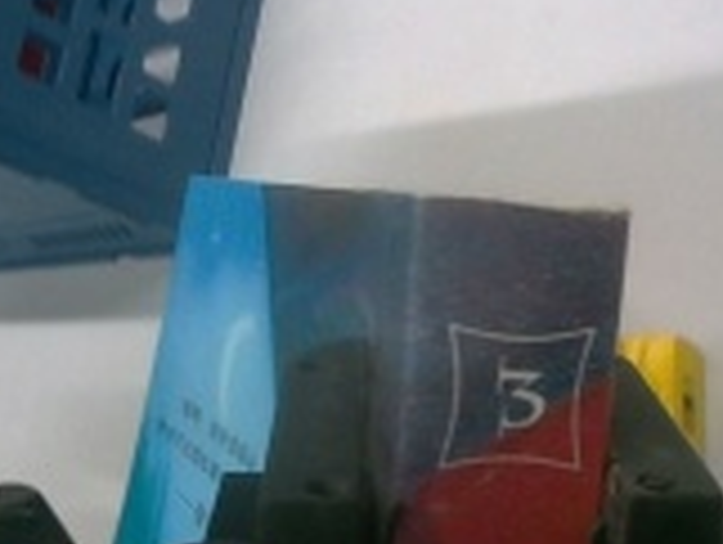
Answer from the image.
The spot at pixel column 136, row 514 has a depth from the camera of 21.5 centimeters.
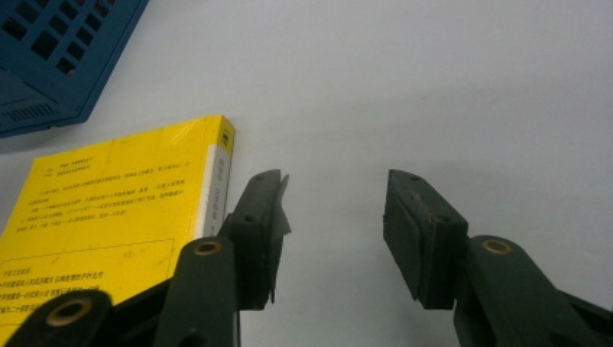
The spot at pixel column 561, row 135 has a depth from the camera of 12.0 centimeters.
